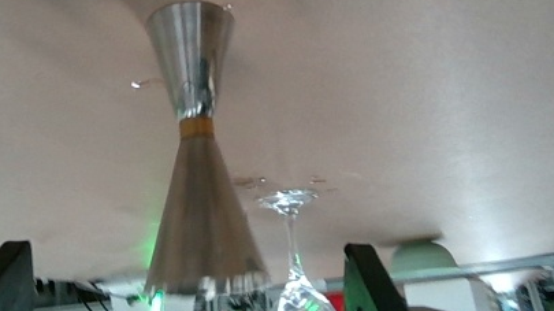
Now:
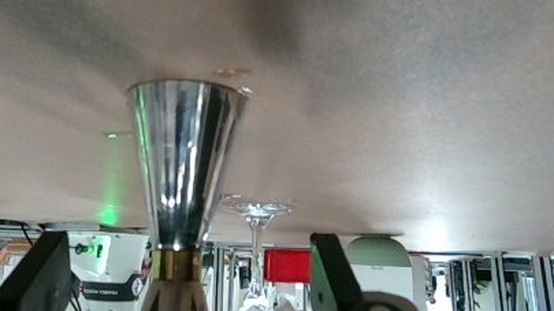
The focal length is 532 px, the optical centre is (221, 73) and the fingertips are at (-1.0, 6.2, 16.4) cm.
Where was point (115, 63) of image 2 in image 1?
out of view
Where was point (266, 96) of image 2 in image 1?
[248, 12]
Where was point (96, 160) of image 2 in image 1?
[131, 139]
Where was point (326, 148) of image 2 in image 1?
[328, 86]
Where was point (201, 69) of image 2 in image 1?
out of view
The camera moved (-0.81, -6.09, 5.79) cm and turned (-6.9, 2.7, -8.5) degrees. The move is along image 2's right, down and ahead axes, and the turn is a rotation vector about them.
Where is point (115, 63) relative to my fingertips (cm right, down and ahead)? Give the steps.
Match in image 1: out of view, so can't triangulate
Depth: about 14.8 cm
Right of the camera = (x - centre x) * depth / focal length = (115 - 221) * 14.8 / 532 = -2.9 cm
Down from the camera = (y - centre y) * depth / focal length = (63 - 73) * 14.8 / 532 = -0.3 cm
From the fingertips = (right, down, depth) - fingertips = (-2.9, -0.3, 14.8) - (-1.0, 6.2, 16.4) = (-1.9, -6.5, -1.6) cm
Between the fingers? no
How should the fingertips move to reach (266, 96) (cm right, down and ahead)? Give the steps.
Match in image 1: (248, 12)
Lens distortion: small
Corrected for the turn = (248, 12) rotated by (6.9, -2.7, 8.5) degrees = (237, -51)
Disparity in y = -51 - 96 = -147 px
Pixels from centre = -51 - 73 = -124 px
Depth = (focal length * move down - pixels from centre * move ahead) / disparity = (532 * (-6.09) - (-124) * 5.79) / (-147) = (-3239.88 - (-717.96)) / (-147) = -2521.92 / (-147) = 17.2 cm
Right of the camera = (x - centre x) * depth / focal length = (266 - 221) * 17.2 / 532 = 1.5 cm
Down from the camera = (y - centre y) * depth / focal length = (96 - 73) * 17.2 / 532 = 0.7 cm
From the fingertips = (right, down, depth) - fingertips = (1.5, 0.7, 17.2) - (-1.0, 6.2, 16.4) = (2.5, -5.5, 0.8) cm
Between the fingers? no
